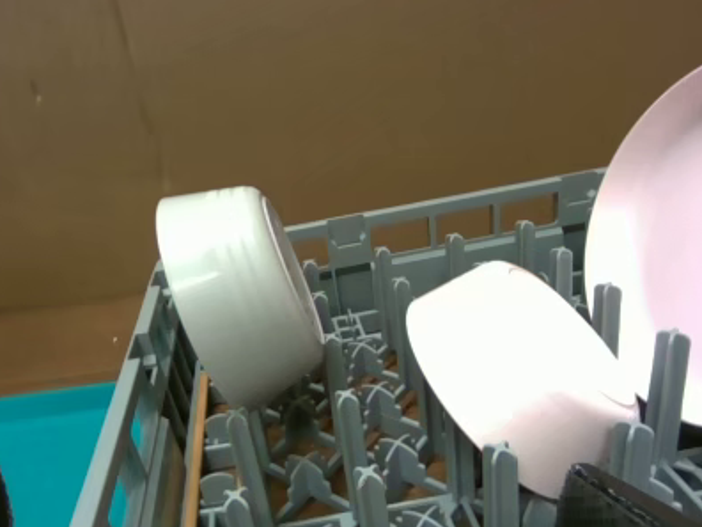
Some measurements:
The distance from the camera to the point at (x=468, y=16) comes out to 21.5 inches.
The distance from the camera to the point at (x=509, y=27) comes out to 21.8 inches.
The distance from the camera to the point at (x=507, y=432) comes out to 9.4 inches.
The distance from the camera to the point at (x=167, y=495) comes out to 11.4 inches.
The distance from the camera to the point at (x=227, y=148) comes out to 22.4 inches.
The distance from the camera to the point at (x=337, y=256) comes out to 18.2 inches.
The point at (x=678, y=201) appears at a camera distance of 13.9 inches.
